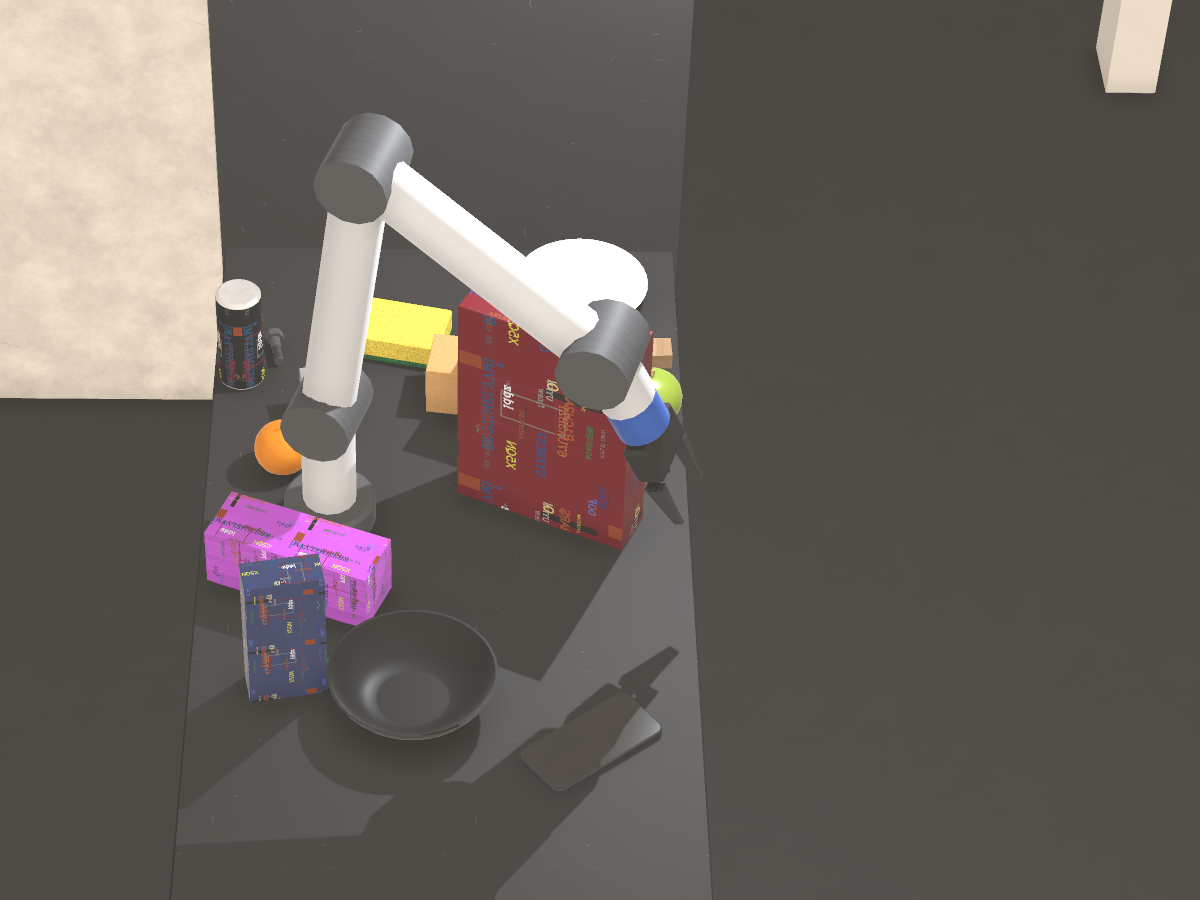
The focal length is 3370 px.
Query: In this picture, how far from the camera is the spot at pixel column 581, row 467? Measure in feet.
Result: 12.3
Query: For this image, determine the depth of the sponge at pixel column 404, row 332. Measure in feet.
Result: 13.2
Query: Find the depth of the box at pixel column 300, row 534. Measure in feet.
Result: 12.2
Query: The bolt at pixel column 275, row 344 closer than 30 feet to the lens?
Result: Yes
Query: Depth of the bowl at pixel column 412, row 674 from the viewer? Measure in feet.
Result: 12.0
Query: How far away from the viewer does the spot at pixel column 68, row 443 sit? Measure in feet.
Result: 17.1
